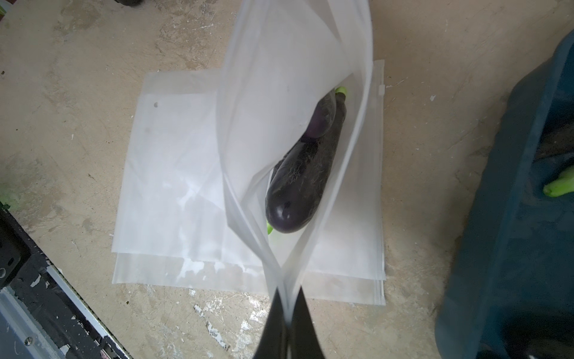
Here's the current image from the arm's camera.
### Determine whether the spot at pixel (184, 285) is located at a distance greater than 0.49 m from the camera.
No.

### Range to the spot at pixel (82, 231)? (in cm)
28.9 cm.

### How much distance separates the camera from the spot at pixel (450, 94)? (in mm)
I'd estimate 254 mm.

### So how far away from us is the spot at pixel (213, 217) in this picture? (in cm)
Approximately 26.8 cm.

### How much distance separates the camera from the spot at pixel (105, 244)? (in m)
Approximately 0.282 m.

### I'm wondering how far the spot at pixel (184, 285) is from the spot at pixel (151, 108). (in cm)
Roughly 23.9 cm.

